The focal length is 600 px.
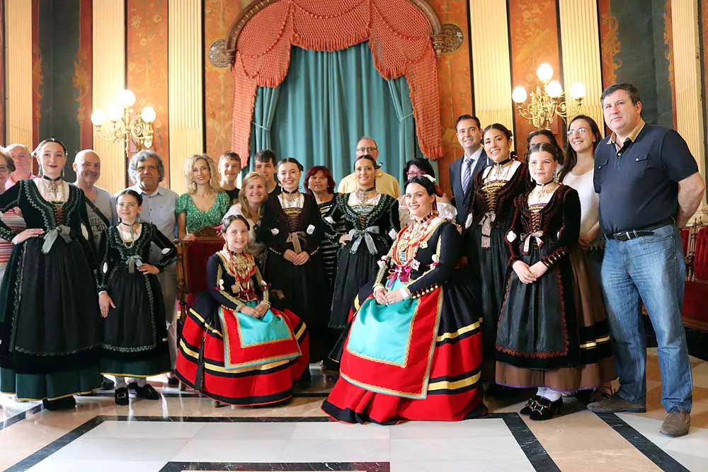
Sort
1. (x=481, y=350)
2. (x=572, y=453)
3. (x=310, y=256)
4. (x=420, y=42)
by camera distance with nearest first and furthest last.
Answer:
(x=572, y=453) → (x=481, y=350) → (x=310, y=256) → (x=420, y=42)

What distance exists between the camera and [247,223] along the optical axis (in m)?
3.71

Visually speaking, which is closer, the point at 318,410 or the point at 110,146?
the point at 318,410

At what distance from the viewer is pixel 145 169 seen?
4.12 m

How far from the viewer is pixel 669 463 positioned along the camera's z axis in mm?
2465

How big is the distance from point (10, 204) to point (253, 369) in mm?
1691

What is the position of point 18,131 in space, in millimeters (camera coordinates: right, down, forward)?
(-3819, -1191, 6809)

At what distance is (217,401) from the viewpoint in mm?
3527

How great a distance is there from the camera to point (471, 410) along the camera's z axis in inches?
126

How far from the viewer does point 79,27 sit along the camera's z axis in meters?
7.66

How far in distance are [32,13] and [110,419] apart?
5.97m

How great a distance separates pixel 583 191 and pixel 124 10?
647 centimetres

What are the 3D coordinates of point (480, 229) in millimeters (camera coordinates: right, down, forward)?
(737, -37, 3492)

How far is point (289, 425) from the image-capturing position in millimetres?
3125

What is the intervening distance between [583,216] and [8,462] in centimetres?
322

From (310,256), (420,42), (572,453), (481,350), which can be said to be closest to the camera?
(572,453)

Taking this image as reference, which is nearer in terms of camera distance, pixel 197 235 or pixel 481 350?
pixel 481 350

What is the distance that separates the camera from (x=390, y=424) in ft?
10.1

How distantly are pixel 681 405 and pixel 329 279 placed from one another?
2.22 metres

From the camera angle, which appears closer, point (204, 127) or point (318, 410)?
point (318, 410)

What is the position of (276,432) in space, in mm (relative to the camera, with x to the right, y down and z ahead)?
(-392, 991, 3027)

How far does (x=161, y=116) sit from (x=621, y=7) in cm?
574

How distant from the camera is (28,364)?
3.38 meters
